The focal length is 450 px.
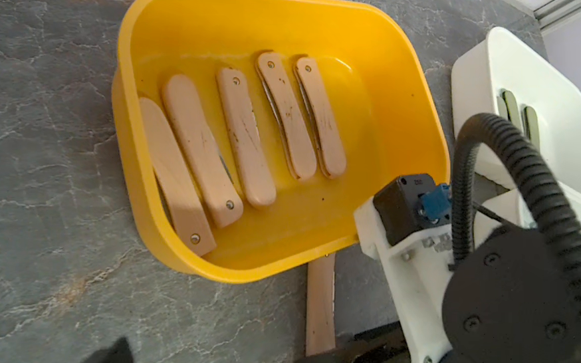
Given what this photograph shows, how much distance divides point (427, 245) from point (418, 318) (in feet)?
0.10

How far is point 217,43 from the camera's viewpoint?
1.062 feet

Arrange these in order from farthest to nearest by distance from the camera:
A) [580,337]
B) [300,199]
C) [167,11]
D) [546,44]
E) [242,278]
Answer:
[546,44] → [300,199] → [167,11] → [242,278] → [580,337]

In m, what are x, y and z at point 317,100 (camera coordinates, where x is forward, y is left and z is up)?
(0.367, -0.024, 0.064)

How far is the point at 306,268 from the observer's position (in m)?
0.34

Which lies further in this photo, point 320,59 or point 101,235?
point 320,59

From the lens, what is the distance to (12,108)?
10.28 inches

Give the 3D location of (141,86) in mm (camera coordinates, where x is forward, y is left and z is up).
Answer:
(299, 95, 59)

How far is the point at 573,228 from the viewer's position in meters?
0.10

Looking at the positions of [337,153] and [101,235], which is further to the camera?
[337,153]

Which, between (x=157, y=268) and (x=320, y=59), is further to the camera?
(x=320, y=59)

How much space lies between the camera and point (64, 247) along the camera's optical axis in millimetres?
260

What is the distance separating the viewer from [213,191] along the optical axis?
0.981 feet

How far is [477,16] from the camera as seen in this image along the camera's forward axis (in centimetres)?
59.5

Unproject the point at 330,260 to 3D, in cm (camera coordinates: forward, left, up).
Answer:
(34.4, -3.2, -5.4)

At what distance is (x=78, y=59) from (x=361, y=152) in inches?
8.96

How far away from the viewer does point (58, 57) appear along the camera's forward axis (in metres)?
0.28

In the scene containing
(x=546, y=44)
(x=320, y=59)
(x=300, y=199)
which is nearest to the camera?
(x=300, y=199)

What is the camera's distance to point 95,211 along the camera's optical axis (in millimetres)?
272

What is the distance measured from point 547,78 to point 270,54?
1.307 ft

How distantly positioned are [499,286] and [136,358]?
21.0 cm

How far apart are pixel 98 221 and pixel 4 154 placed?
0.190ft

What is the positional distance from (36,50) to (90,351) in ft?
0.53
